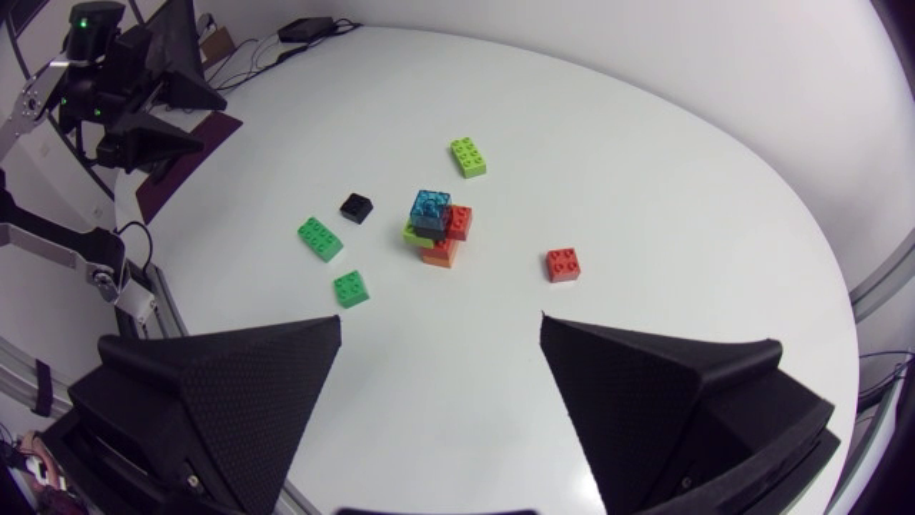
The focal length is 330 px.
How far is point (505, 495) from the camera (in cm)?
23.3
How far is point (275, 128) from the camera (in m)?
0.598
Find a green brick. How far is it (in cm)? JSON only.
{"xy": [316, 235], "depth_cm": 39.7}
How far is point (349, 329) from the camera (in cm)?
34.5
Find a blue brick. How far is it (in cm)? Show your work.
Pixel: (433, 200)
Edges: (428, 228), (432, 191)
Size in pixels = sqrt((432 - 428)^2 + (228 - 191)^2) = 37 px
Physical size ≈ 3.5 cm
Distance from the camera = focal length * physical size / size in pixels = 330 * 3.5 / 37 = 31.2 cm
